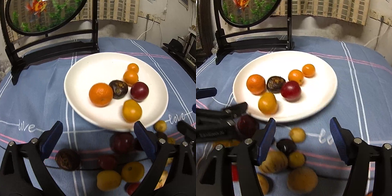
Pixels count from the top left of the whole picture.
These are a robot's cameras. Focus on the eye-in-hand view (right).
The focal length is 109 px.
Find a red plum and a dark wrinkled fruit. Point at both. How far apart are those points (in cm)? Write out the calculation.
Red plum: at (290, 90), depth ≈ 20.8 cm
Dark wrinkled fruit: at (275, 84), depth ≈ 23.5 cm
Difference in the image plane ≈ 4.0 cm
Depth difference = 23.5 − 20.8 = 2.7 cm
Straight-line distance = √(difference in the image plane² + depth difference²) = √(4.0² + 2.7²) = 4.8 cm
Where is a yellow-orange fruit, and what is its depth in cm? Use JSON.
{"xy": [267, 103], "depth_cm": 18.7}
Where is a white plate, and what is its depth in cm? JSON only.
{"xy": [326, 75], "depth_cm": 27.4}
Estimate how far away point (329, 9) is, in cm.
67.9
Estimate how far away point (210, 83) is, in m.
0.27
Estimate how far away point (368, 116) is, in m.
0.20
